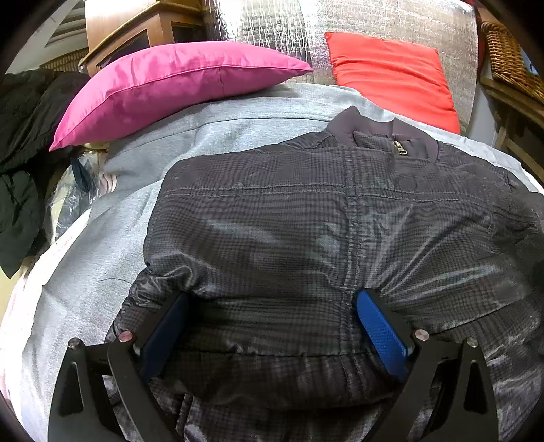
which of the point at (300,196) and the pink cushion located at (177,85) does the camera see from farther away The pink cushion located at (177,85) is the more distant one.
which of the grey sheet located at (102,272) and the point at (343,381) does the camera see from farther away The grey sheet located at (102,272) is the more distant one.
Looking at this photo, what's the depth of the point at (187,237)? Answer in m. About 0.127 m.
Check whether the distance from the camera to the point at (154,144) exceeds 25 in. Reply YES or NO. NO
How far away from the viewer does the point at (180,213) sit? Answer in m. I'd estimate 0.141 m.
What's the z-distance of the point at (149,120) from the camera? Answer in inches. Approximately 10.5 in.
